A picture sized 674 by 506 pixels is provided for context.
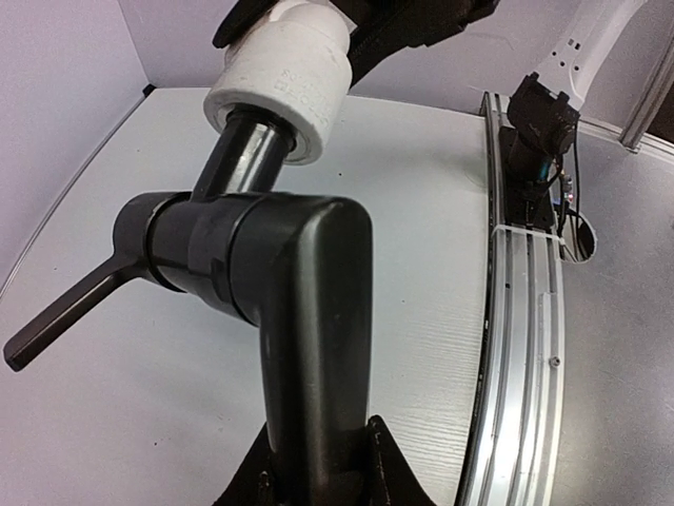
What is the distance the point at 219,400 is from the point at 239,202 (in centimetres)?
33.0

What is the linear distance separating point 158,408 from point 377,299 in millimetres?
274

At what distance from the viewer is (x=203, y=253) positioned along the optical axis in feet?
0.24

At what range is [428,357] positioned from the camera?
0.35 meters

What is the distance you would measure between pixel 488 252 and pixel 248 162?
1.321ft

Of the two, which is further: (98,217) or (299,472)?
(98,217)

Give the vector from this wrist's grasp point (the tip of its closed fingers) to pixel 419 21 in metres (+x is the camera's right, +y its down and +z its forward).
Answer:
(0.035, -0.137, 0.021)

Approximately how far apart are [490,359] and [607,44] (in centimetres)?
38.9

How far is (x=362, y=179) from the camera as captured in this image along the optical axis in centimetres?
50.0

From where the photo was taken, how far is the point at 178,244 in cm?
7.9

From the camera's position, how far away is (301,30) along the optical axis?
8.9 cm

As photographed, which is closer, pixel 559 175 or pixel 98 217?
pixel 559 175

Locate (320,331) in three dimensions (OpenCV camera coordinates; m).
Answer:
(-0.001, 0.015, 0.062)

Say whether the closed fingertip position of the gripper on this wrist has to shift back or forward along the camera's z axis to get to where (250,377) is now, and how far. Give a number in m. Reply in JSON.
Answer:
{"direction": "forward", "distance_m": 0.259}

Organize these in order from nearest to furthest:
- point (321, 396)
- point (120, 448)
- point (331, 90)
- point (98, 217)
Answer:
point (321, 396), point (331, 90), point (120, 448), point (98, 217)

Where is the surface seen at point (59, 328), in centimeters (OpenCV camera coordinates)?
(-6.8, 2.1, 7.2)

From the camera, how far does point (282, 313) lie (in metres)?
0.06

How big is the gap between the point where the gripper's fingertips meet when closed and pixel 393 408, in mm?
266

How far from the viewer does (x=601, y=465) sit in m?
0.25

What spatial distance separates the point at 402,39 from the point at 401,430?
0.33 meters

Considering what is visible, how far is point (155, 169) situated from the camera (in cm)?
54.5

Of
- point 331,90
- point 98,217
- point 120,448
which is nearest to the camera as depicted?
point 331,90

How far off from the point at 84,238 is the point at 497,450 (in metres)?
0.62

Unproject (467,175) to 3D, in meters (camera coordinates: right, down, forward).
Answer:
(0.205, -0.105, 0.495)

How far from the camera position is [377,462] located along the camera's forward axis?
0.07m

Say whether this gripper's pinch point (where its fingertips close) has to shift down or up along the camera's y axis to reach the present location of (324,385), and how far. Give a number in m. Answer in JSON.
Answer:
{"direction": "up", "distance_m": 0.026}

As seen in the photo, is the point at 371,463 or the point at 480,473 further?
the point at 480,473
